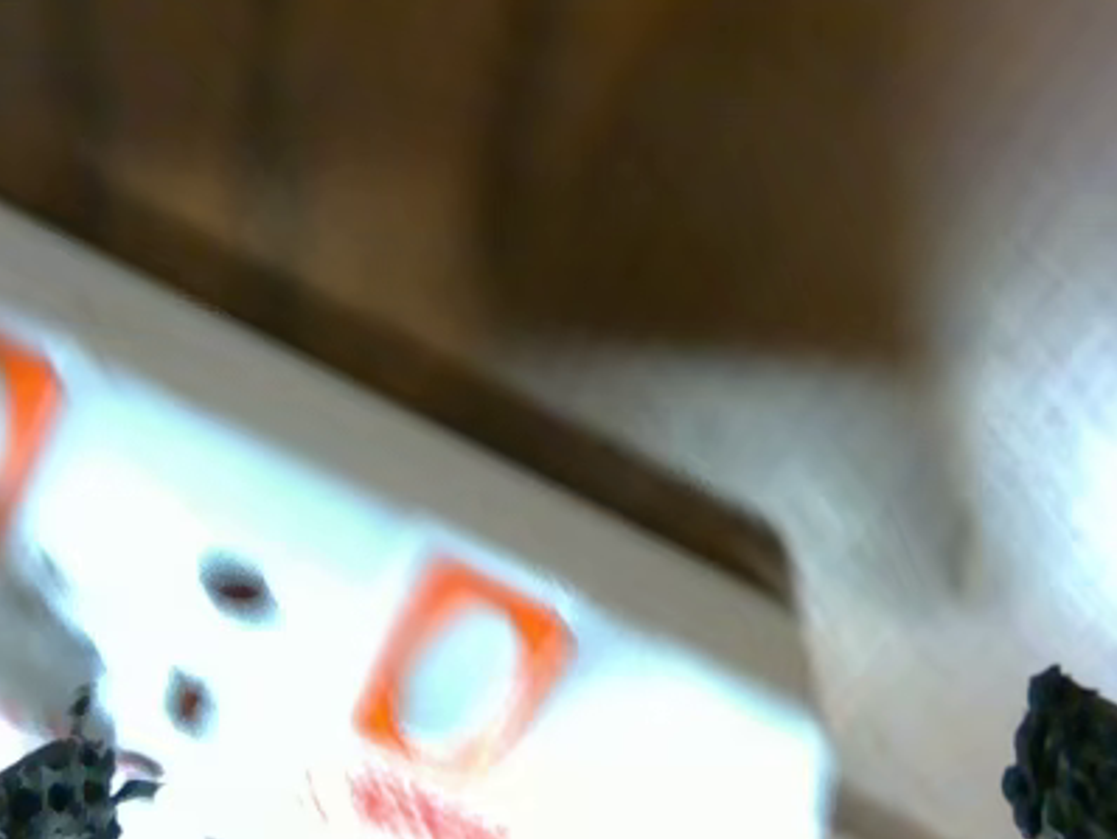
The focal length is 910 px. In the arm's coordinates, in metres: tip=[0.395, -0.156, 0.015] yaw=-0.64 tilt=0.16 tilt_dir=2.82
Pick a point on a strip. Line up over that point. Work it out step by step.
Strip: at (475, 744)
Where the gripper would land: (523, 793)
Offset right in the picture ≈ -0.004 m
Offset up in the picture ≈ 0.007 m
Picture right, in the arm's axes = (cos(yaw), sin(yaw)) = (cos(-0.64), sin(-0.64)) = (0.802, -0.597)
Picture up, in the arm's axes = (-sin(yaw), cos(yaw)) = (0.597, 0.802)
Move = offset right * picture right + offset up * picture up = -0.004 * (0.802, -0.597) + 0.007 * (0.597, 0.802) = (0.001, 0.008) m
Goal = tip + move = (0.395, -0.156) + (0.001, 0.008) = (0.396, -0.148) m
Distance to move = sqrt(0.001^2 + 0.008^2) = 0.008 m
Already lined up (within 0.02 m)? 0.008 < 0.02, so yes
